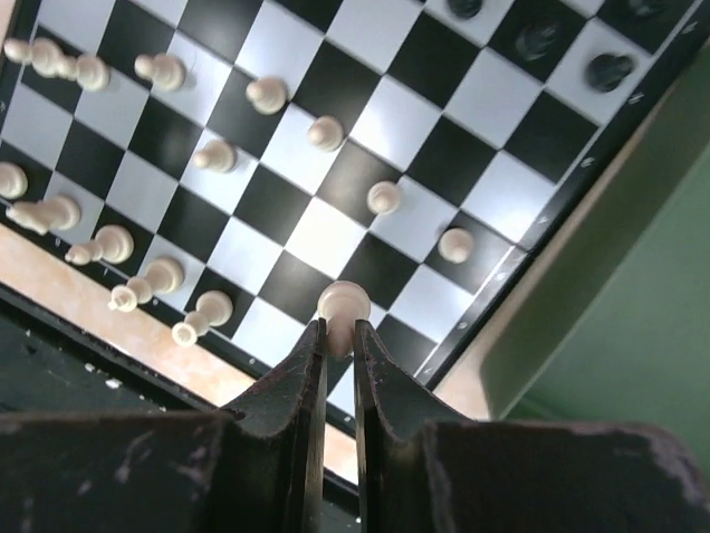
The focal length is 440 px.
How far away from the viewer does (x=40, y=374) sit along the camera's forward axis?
285 millimetres

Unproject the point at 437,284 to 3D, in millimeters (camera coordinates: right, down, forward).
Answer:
(42, 9, 222)

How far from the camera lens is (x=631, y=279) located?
22.4 cm

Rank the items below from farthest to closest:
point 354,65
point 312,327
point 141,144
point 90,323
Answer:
point 90,323 > point 141,144 > point 354,65 > point 312,327

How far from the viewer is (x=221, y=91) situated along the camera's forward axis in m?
0.208

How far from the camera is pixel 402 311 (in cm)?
22.8

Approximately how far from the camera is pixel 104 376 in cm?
28.1

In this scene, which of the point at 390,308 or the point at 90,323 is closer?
the point at 390,308

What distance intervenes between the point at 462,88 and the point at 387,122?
0.036 metres

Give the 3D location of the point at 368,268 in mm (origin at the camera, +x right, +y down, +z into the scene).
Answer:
(7, 1, 224)

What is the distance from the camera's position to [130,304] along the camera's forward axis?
0.201 m

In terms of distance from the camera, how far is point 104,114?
0.717 ft

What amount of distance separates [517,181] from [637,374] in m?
0.131

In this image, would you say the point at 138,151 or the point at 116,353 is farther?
the point at 116,353

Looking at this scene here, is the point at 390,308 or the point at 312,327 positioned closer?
the point at 312,327

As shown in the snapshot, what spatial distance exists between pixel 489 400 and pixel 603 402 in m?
0.079

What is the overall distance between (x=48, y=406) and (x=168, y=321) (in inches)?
4.99

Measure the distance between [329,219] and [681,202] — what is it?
0.172m

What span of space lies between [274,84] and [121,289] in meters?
0.118

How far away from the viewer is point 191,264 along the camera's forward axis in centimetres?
23.5

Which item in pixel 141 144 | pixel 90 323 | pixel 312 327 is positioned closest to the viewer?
pixel 312 327

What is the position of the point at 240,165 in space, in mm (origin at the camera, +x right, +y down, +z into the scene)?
(-57, -50, 217)

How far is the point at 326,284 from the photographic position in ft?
0.752
